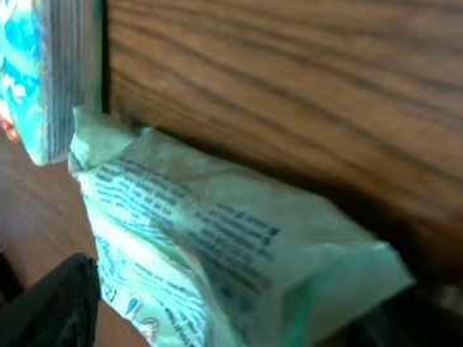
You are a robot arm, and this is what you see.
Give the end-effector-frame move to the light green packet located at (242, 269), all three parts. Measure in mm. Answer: 3 mm right; 13 mm up; 11 mm back
